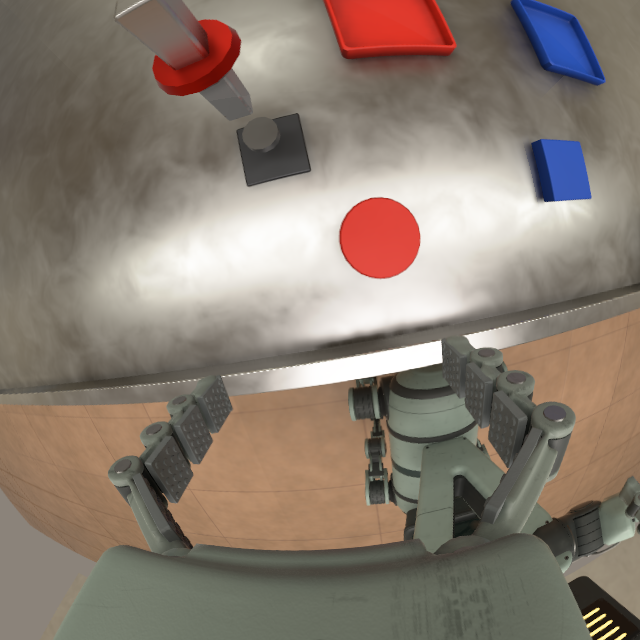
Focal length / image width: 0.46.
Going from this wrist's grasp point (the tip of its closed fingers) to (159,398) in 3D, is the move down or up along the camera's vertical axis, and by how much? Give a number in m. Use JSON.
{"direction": "down", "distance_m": 0.057}

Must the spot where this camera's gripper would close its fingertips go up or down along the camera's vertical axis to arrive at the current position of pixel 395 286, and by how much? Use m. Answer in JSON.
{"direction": "up", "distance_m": 0.061}

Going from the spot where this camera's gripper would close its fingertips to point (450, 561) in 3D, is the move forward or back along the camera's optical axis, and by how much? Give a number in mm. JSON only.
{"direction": "back", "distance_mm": 118}

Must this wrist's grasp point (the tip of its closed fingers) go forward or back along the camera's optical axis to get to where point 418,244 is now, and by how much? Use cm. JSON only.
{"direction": "forward", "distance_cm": 8.3}

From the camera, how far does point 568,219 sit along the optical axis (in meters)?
0.227

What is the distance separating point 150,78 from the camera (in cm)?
20.5

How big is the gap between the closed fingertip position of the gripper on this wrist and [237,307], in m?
0.162

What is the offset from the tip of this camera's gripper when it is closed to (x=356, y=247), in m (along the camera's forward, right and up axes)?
(0.087, 0.024, 0.089)

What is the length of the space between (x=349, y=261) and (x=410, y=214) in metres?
0.065

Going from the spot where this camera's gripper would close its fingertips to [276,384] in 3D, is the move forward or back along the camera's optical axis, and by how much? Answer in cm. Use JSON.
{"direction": "forward", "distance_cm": 11.9}

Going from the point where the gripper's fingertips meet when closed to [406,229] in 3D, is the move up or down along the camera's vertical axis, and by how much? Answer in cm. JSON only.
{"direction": "up", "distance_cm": 10.5}

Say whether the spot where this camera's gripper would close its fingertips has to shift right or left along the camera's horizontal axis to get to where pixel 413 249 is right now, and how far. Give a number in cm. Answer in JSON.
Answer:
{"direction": "right", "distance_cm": 7.3}

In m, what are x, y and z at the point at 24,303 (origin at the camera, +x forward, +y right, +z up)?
(0.295, -0.475, 0.026)

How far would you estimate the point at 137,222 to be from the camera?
256 millimetres

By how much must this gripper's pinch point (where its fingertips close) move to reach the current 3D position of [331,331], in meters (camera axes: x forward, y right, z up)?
(0.133, 0.005, 0.019)

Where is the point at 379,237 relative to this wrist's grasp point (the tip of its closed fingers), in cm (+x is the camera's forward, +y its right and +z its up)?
(8.4, 4.3, 9.8)

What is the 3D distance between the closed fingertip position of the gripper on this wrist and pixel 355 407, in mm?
603

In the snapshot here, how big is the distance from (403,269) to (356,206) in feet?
0.215

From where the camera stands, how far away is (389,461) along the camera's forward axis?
1.405 metres
